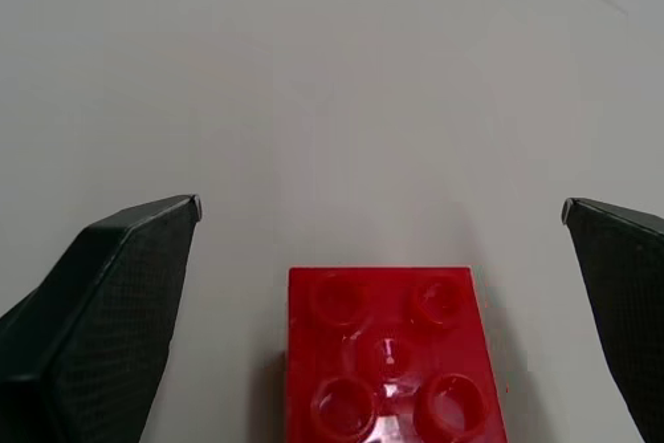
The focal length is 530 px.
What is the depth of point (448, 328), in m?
0.10
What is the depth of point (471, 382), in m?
0.09
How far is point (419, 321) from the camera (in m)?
0.10
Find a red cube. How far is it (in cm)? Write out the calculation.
Pixel: (394, 415)
Edge pixels: (286, 383), (493, 383)
Span in pixels = 493 − 286 = 207 px
True span ≈ 3.7 cm
Distance from the camera = focal length × true span ÷ span in pixels = 530 × 3.7 ÷ 207 = 9.5 cm
